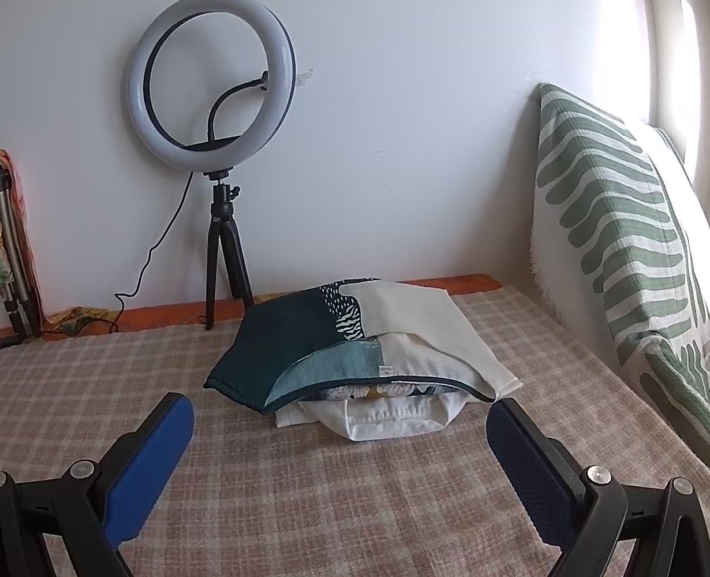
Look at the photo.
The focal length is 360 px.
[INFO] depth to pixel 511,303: 22.2 in
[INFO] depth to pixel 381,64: 18.4 in
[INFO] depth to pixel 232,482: 10.4 in
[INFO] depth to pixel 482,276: 27.4 in
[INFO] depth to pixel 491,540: 8.5 in
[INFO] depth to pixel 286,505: 9.8 in
